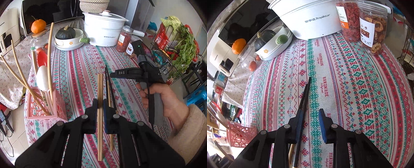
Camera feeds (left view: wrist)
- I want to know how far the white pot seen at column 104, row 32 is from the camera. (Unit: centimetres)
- It's roughly 32.6 cm from the lens.
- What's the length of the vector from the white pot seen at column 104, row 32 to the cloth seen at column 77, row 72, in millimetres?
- ~227 mm
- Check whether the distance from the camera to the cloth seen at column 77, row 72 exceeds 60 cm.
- no
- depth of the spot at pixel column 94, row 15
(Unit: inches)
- It's 10.3 in away.
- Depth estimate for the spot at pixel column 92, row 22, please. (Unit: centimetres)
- Roughly 29.3 cm.
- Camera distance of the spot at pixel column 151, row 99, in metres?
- Somewhere near 0.148 m.
